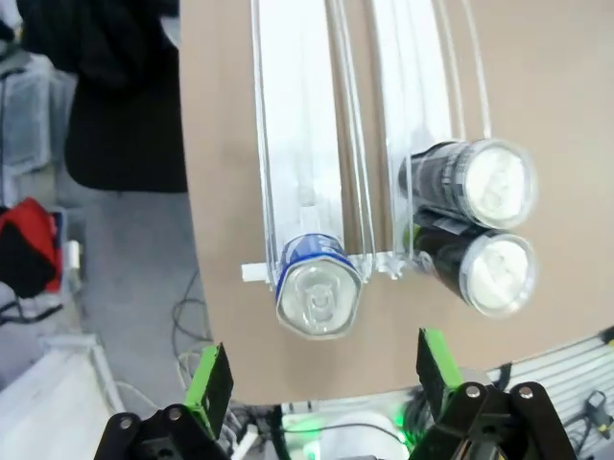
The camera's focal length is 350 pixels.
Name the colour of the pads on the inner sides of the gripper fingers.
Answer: The pads are bright green.
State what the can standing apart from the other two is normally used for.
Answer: Holding a drink
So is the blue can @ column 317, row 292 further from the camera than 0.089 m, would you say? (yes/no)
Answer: yes
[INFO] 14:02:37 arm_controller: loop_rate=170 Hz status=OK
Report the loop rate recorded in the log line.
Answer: 170 Hz
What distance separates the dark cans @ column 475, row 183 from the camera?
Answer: 0.189 m
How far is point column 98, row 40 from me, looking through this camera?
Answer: 0.553 m
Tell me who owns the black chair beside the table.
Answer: Can't tell from the photo
